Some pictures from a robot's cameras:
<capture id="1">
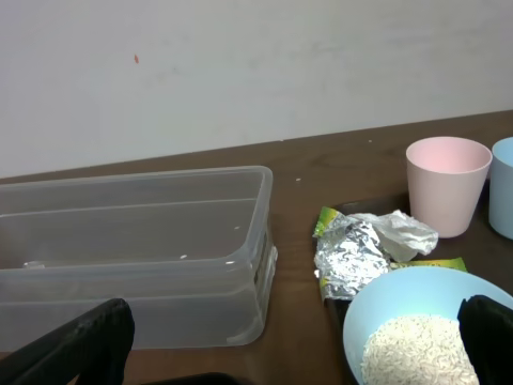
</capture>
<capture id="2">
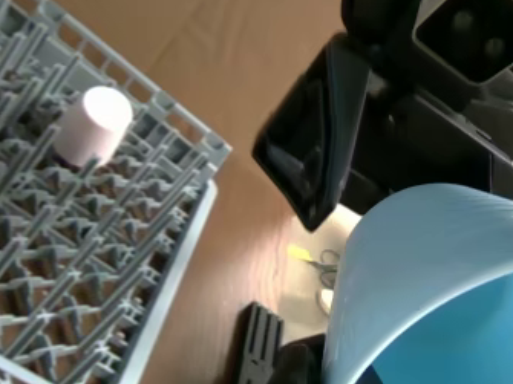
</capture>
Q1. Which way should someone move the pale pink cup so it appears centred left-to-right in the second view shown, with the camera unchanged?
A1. right

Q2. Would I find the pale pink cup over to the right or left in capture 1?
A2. right

